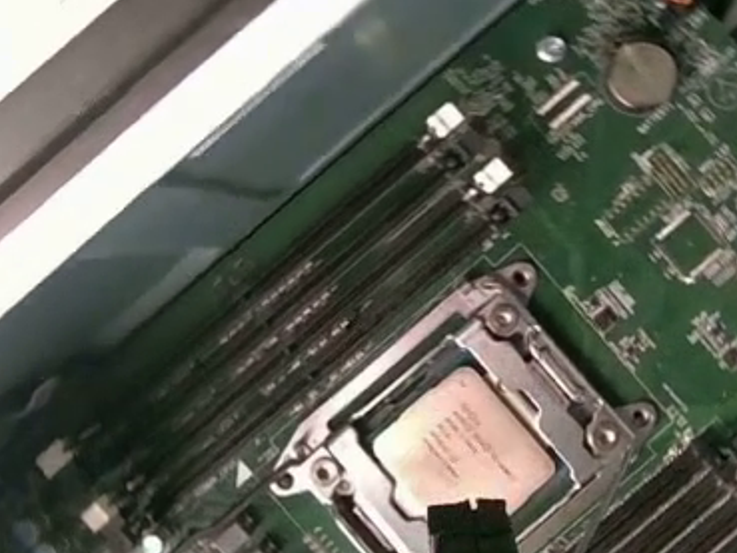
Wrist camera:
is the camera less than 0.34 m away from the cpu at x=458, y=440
Yes.
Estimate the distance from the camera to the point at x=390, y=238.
0.237 m.
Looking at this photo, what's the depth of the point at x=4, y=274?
0.093 m.
